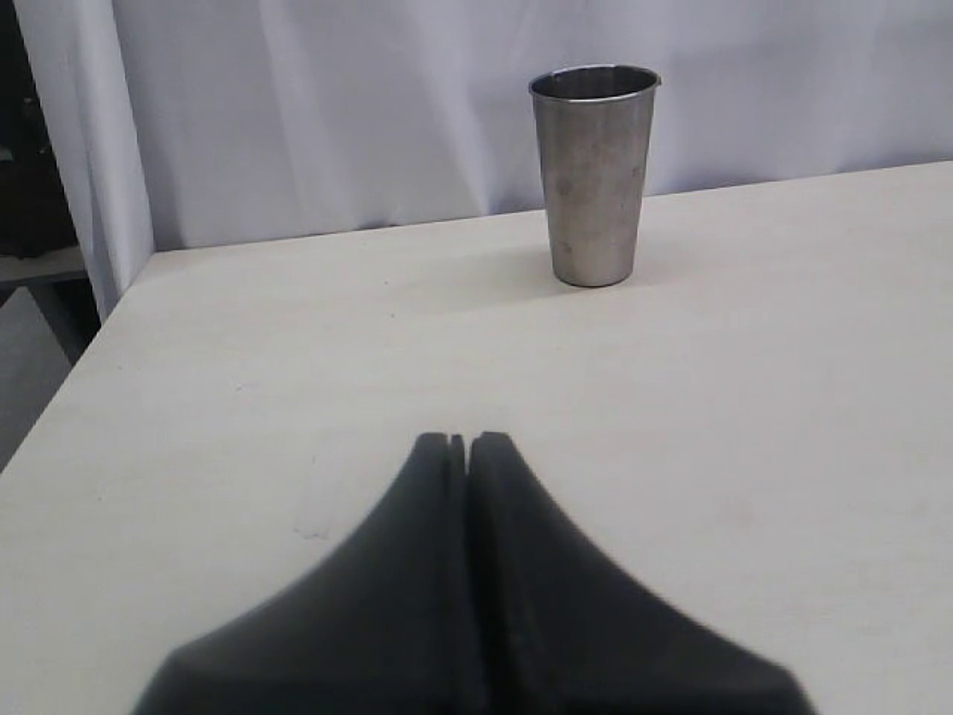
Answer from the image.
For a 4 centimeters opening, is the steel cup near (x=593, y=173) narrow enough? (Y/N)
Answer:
N
